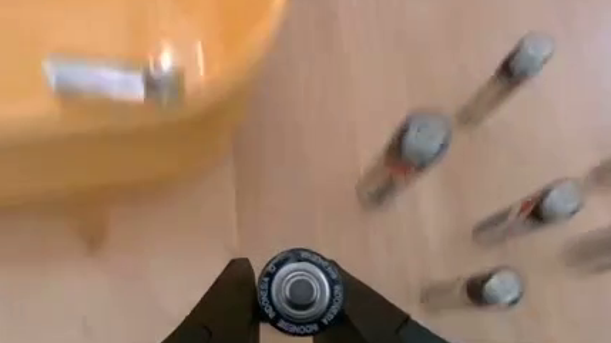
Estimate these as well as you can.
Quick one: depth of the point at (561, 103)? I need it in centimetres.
approximately 20.4 centimeters

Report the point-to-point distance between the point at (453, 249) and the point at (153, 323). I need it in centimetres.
approximately 11.0 centimeters

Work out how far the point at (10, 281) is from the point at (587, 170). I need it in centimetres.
approximately 22.0 centimeters

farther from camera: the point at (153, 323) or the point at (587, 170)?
the point at (587, 170)

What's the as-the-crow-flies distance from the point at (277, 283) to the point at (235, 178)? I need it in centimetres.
approximately 9.5 centimeters

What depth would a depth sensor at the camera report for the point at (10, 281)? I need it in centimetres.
approximately 14.6 centimeters

